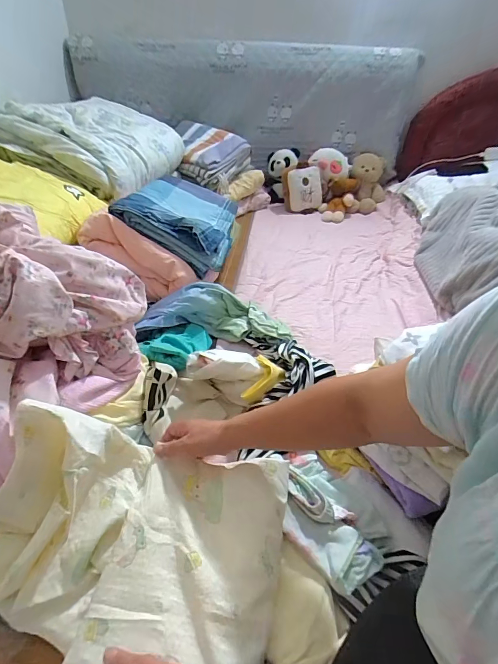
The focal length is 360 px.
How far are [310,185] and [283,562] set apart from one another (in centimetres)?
144.3

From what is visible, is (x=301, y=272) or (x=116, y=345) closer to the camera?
(x=116, y=345)

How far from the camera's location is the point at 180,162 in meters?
1.341

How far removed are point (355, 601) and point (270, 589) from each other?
4.43 inches

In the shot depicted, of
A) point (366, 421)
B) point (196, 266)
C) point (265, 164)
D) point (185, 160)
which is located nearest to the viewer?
point (366, 421)

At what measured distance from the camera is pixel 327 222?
5.137ft

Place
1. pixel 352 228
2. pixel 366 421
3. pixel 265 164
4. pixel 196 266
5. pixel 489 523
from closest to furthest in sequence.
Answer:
pixel 489 523
pixel 366 421
pixel 196 266
pixel 352 228
pixel 265 164

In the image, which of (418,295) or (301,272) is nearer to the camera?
(418,295)

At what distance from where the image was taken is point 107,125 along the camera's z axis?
116.5 cm

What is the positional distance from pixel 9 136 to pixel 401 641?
4.292 feet

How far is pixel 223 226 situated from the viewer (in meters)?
1.039

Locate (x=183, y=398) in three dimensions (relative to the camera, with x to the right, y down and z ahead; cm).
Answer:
(-12.6, 12.8, 69.9)

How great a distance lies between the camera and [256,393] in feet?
2.171

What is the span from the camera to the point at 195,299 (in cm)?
84.3

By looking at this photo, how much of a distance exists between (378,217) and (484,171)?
0.413 metres

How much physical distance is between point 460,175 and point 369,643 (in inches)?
62.44

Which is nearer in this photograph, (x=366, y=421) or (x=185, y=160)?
(x=366, y=421)

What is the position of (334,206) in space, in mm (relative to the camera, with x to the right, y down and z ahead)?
(374, -549, 1581)

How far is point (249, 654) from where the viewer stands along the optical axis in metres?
0.386

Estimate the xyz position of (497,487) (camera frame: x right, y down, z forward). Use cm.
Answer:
(15.6, 9.8, 22.7)

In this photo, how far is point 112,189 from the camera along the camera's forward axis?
102.7 cm

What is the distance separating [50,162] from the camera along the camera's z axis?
37.66 inches

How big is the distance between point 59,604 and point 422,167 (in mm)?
1822
